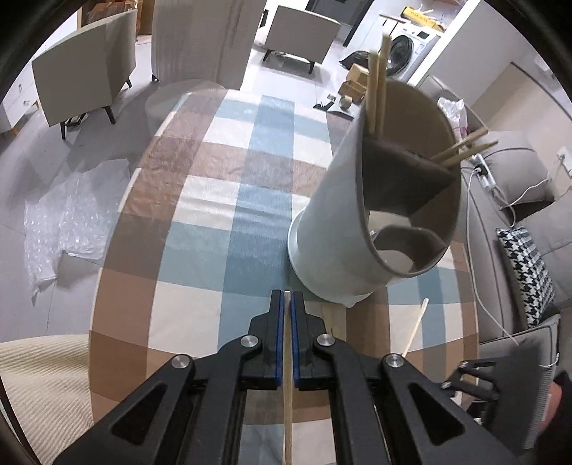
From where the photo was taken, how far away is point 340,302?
8.20 inches

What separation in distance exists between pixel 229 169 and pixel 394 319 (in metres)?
0.27

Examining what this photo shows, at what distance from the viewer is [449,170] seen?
5.37 inches

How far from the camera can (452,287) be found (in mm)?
298

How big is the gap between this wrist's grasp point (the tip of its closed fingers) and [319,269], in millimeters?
57

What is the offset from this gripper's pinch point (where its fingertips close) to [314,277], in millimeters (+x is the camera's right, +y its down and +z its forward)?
(26, -5, 62)

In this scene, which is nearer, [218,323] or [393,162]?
[393,162]

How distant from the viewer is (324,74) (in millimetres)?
1336

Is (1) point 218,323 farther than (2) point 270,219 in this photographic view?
No

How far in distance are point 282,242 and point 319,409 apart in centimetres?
18.0

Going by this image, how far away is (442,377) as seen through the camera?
22.3 cm

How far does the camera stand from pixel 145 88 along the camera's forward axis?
2.438ft

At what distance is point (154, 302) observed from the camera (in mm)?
169

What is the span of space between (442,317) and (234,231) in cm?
32.4

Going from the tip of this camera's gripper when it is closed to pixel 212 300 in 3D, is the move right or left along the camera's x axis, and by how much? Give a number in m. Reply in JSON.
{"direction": "left", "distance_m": 0.066}

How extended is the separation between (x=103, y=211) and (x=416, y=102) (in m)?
0.73

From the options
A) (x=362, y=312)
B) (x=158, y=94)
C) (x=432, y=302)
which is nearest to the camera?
(x=362, y=312)

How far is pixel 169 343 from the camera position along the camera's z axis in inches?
6.29

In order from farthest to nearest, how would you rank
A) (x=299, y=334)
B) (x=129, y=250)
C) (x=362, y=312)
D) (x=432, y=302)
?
(x=432, y=302) > (x=362, y=312) > (x=129, y=250) > (x=299, y=334)

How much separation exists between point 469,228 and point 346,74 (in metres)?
1.82

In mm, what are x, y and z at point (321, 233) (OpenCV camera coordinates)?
(26, -8, 156)

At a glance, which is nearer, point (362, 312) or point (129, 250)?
point (129, 250)

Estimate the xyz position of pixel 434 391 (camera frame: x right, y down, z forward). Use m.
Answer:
(0.045, 0.044, 0.043)

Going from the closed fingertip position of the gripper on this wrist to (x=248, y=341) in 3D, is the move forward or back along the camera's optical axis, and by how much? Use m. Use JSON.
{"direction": "back", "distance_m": 0.053}

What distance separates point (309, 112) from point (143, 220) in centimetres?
33.6

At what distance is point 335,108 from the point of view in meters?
1.09

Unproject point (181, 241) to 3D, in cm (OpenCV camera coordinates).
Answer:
(-10.2, -0.2, 20.0)
